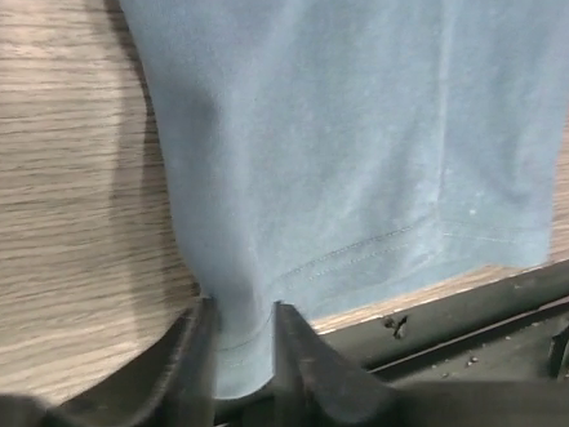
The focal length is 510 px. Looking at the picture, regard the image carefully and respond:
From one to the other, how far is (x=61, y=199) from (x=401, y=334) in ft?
0.641

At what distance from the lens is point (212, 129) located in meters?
0.156

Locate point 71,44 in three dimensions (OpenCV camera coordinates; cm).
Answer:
(-6.0, -4.7, 14.2)

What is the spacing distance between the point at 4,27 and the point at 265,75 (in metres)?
0.075

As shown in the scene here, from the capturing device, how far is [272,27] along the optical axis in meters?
0.162

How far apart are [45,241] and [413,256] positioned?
5.71 inches

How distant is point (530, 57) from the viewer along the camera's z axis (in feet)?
0.787

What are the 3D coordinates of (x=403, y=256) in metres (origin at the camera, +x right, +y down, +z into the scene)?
(0.050, 0.018, 0.216)

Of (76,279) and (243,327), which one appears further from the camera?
(243,327)

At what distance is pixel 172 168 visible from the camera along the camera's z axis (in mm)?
159

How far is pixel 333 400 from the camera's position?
3.05 inches

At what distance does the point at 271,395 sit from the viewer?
22.8 centimetres

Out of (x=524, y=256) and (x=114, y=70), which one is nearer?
(x=114, y=70)

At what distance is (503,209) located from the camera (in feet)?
0.816

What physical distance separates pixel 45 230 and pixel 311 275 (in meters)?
0.098

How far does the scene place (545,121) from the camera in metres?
0.255

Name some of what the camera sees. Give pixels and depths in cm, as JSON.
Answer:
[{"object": "blue-grey shirt", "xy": [356, 110], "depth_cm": 19.0}]

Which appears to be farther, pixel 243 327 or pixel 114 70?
pixel 243 327
